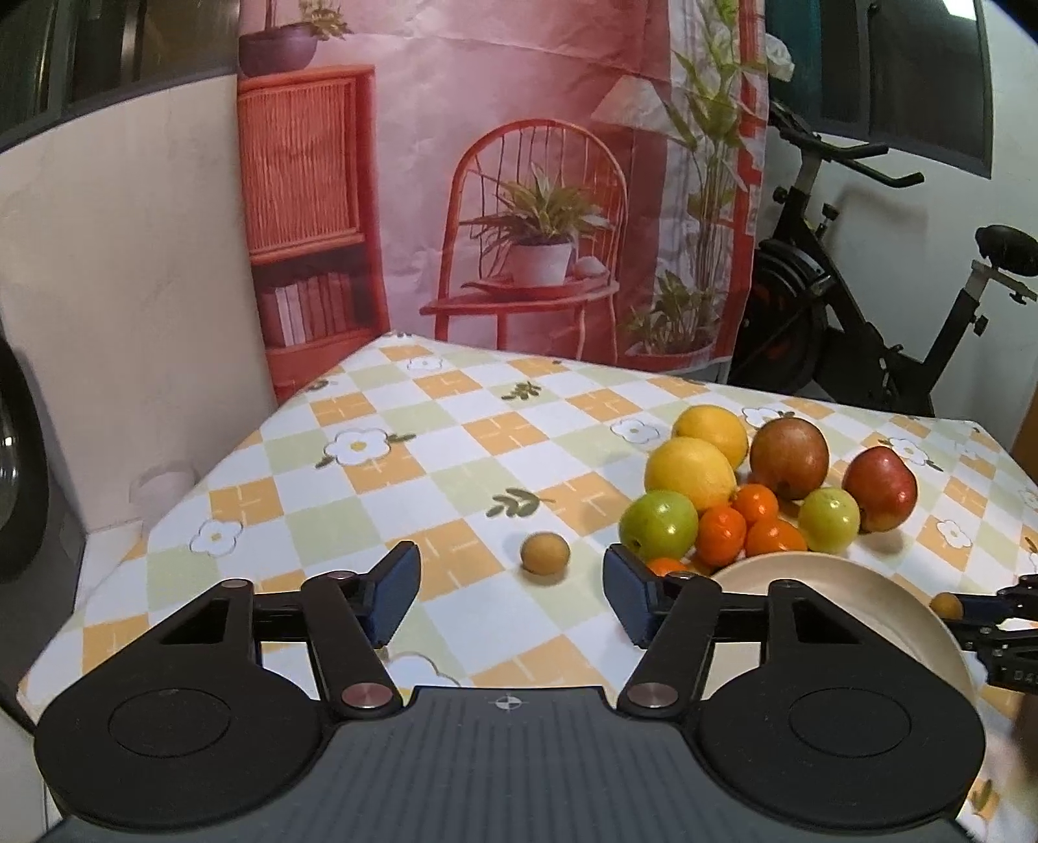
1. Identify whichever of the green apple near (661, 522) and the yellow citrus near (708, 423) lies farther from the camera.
the yellow citrus
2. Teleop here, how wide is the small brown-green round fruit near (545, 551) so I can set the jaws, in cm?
2.8cm
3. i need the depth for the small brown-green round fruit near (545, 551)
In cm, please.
27.2cm
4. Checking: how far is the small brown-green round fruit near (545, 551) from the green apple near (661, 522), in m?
0.068m
